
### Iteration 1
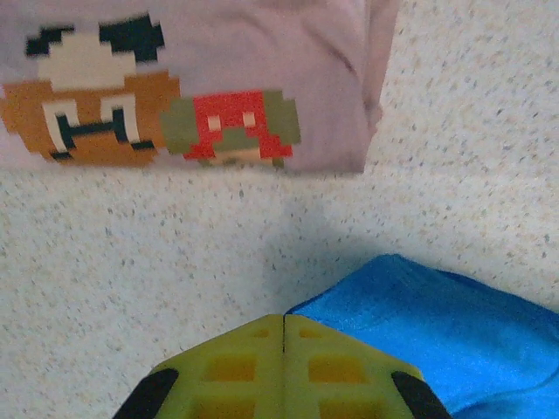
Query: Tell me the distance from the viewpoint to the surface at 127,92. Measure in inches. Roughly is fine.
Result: 8 inches
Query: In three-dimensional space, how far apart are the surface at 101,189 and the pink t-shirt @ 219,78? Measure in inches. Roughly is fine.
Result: 5 inches
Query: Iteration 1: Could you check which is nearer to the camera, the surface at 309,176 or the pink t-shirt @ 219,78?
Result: the pink t-shirt @ 219,78

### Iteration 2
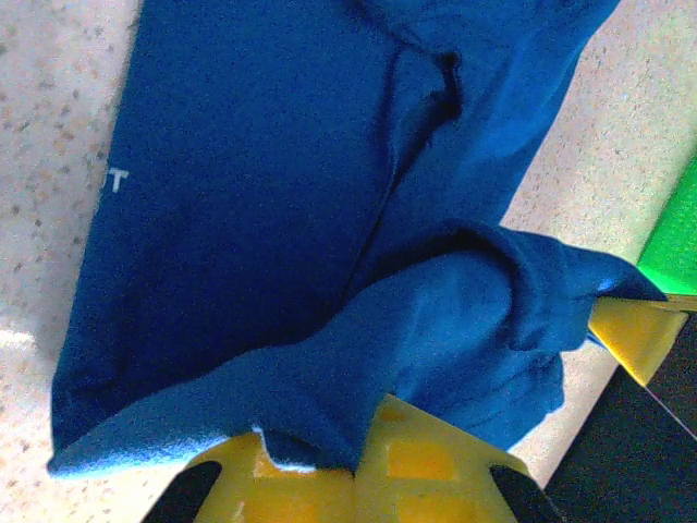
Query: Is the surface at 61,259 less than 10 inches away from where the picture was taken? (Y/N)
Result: Y
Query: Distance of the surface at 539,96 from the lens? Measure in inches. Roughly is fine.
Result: 10 inches
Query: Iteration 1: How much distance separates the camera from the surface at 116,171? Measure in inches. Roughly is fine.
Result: 10 inches
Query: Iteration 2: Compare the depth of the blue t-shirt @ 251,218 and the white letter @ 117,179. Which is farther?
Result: the blue t-shirt
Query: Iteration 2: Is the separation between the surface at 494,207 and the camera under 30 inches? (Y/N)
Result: Y
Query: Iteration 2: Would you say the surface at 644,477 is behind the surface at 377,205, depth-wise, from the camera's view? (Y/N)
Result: Y
